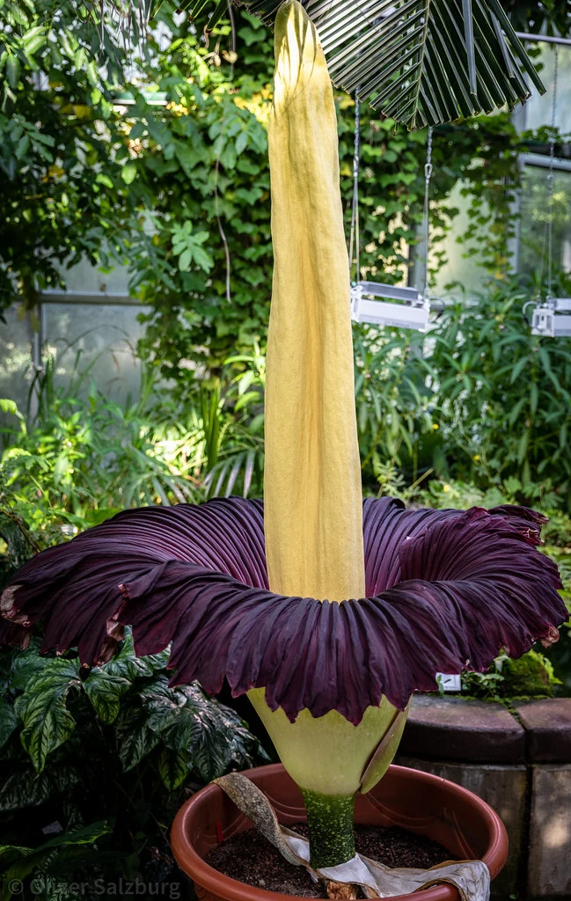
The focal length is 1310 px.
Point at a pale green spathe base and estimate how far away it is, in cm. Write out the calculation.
Location: (325, 744)
Edges: (269, 736), (393, 751)
Size in the image = sqrt((393 - 269)^2 + (751 - 736)^2) = 125 px
Real size ≈ 26.1 cm
Depth = focal length * real size / size in the image = 1310 * 26.1 / 125 = 273.5 cm
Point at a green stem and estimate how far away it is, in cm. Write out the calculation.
Location: (330, 828)
Edges: (327, 794), (333, 866)
Size in the image = sqrt((333 - 327)^2 + (866 - 794)^2) = 72 px
Real size ≈ 15.5 cm
Depth = focal length * real size / size in the image = 1310 * 15.5 / 72 = 282.0 cm
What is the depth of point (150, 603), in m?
2.571
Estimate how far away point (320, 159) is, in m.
2.671
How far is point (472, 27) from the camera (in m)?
3.080
